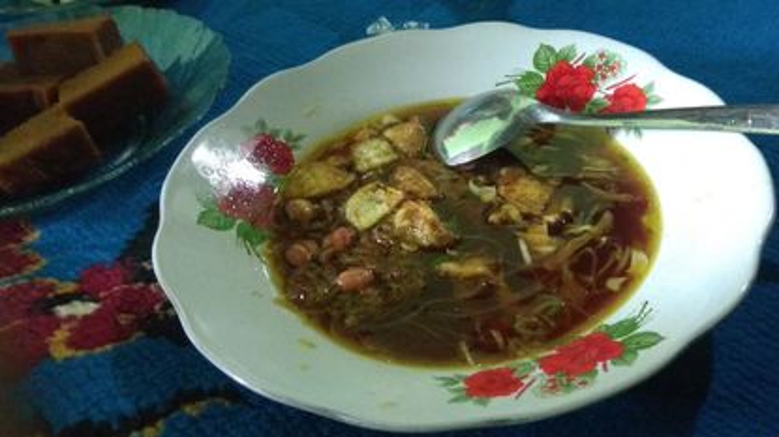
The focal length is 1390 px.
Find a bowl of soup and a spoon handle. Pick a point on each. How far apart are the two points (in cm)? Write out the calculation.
Bowl of soup: at (464, 242), depth ≈ 54.2 cm
Spoon handle: at (719, 120), depth ≈ 51.4 cm
Difference in the image plane ≈ 10.5 cm
Depth difference = 54.2 - 51.4 = 2.8 cm
Distance = sqrt(difference in the image plane^2 + depth difference^2) = sqrt(10.5^2 + 2.8^2) = 10.9 cm
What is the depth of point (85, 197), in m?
0.60
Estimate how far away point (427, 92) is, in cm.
60.6
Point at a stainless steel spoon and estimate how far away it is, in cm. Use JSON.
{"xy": [526, 113], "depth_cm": 58.0}
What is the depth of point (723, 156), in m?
0.52
